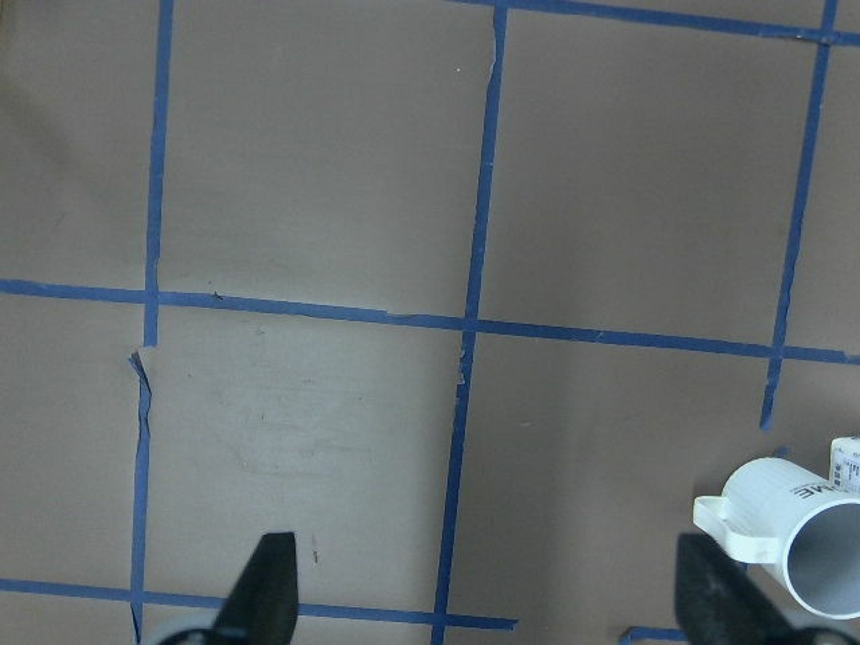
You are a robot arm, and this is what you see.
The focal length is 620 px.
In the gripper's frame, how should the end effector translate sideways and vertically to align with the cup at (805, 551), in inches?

10.4 in to the right and 5.8 in down

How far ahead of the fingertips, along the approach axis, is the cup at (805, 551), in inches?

11.6 in

